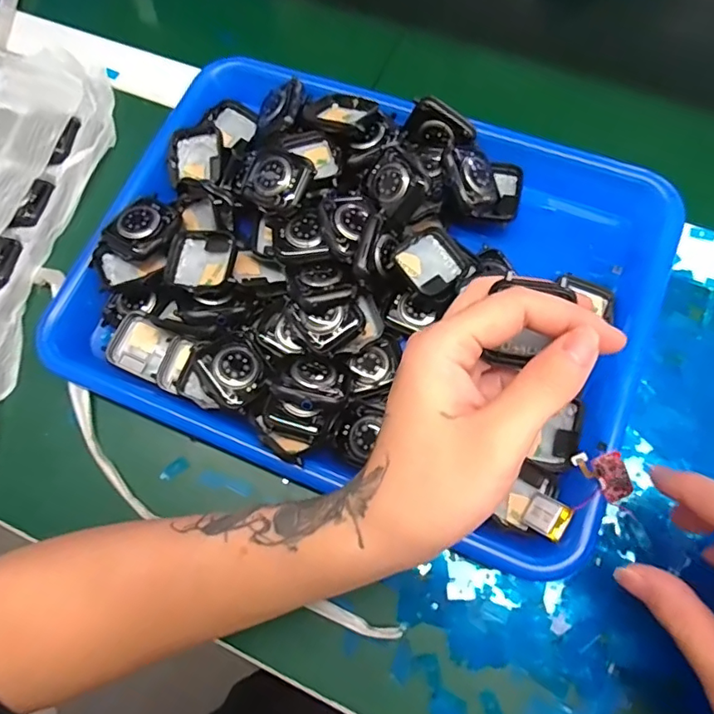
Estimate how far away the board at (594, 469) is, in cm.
26.5
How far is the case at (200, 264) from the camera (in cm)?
31.4
